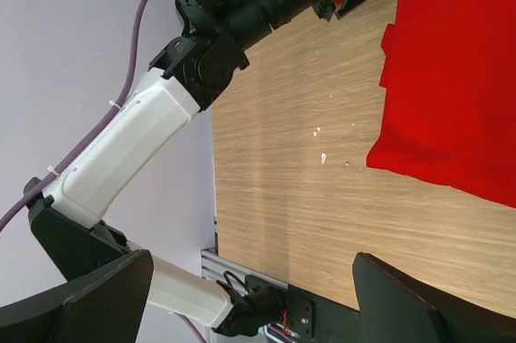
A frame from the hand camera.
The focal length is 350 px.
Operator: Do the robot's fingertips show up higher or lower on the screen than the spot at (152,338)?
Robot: higher
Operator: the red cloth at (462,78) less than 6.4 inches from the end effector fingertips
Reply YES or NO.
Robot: NO
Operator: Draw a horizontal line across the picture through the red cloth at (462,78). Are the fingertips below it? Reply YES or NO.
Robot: YES
